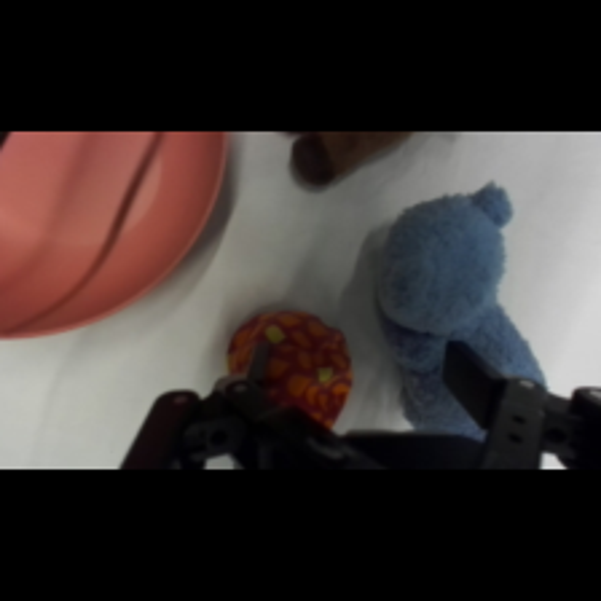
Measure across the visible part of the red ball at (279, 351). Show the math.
Actual size ≈ 7.1 cm
Opposite edges: (236, 330), (349, 386)
Size in pixels = √((349 - 236)² + (386 - 330)²) = 126 px
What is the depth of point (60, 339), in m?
0.192
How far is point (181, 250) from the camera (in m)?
0.140
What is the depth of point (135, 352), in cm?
19.9
